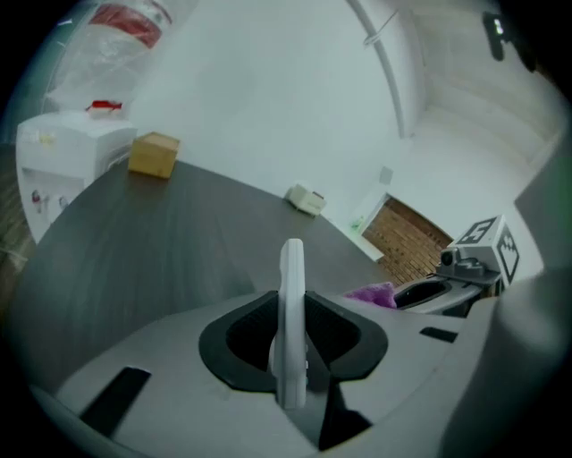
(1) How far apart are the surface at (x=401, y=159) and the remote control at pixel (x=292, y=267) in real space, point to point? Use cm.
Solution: 209.7 centimeters.
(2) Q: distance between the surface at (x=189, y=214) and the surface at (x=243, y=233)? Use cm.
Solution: 11.8 centimeters.
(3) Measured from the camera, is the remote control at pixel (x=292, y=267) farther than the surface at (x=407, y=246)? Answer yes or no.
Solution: No.
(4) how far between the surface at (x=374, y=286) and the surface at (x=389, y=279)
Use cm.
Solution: 76.3 centimeters.
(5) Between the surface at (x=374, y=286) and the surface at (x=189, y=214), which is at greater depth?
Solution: The surface at (x=189, y=214).
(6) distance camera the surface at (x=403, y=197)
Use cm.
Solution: 131.9 centimeters.
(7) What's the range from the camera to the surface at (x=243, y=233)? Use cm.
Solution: 28.8 centimeters.
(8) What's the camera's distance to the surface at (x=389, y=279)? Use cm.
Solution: 63.9 centimeters.
